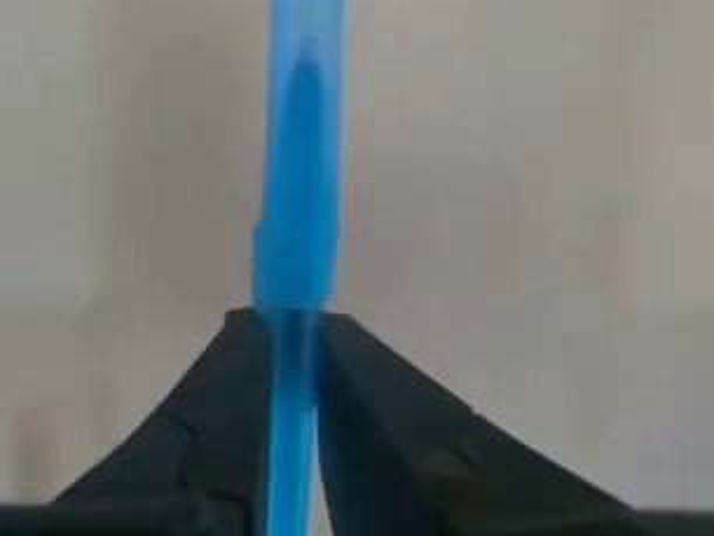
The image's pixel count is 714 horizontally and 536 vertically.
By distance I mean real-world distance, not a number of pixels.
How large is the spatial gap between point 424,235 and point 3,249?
0.08 meters

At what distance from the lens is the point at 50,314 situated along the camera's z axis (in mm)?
133

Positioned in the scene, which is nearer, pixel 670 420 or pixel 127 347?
pixel 127 347

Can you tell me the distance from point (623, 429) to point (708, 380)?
19 mm

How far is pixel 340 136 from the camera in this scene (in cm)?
13.7

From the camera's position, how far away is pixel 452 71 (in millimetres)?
138

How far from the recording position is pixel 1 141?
124mm

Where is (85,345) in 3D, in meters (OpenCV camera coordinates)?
(-0.051, 0.015, 0.136)

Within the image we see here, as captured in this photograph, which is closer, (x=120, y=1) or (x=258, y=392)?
(x=258, y=392)

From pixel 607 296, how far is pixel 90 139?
4.00 inches

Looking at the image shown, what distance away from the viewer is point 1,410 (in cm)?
13.6

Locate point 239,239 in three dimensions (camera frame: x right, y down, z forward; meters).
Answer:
(-0.022, -0.005, 0.137)

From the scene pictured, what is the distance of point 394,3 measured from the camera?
0.13 metres

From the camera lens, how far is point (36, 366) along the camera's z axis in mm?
135

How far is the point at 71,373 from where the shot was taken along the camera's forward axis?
5.39 inches

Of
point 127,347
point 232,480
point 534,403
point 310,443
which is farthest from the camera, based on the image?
point 534,403

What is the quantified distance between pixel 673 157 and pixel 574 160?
1.9 centimetres

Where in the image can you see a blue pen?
(300, 115)
